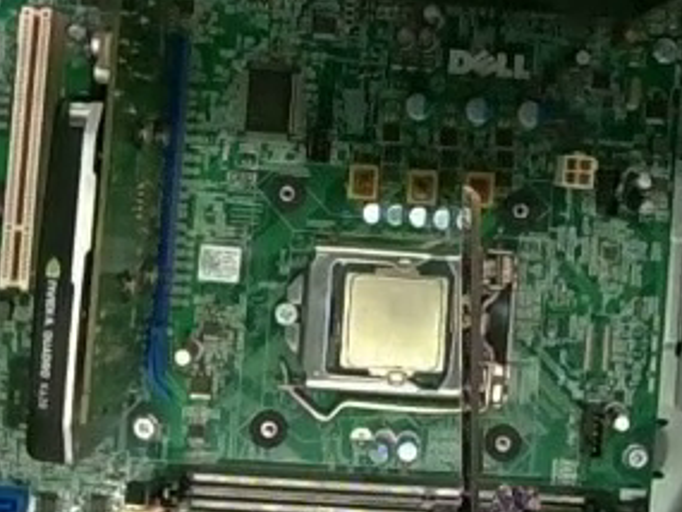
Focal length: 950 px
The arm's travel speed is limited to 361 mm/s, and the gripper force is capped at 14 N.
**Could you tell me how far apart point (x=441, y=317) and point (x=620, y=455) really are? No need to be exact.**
75 millimetres

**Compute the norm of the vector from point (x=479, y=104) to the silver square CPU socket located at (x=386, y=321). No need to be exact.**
74 millimetres

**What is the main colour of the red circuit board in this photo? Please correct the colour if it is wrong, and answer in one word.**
Green

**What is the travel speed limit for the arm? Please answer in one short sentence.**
The arm's travel speed is limited to 361 mm/s.

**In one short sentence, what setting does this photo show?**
The photo shows the inside of an open desktop computer.

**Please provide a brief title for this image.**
Exposed Computer Motherboard Interior

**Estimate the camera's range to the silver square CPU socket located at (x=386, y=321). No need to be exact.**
302 millimetres

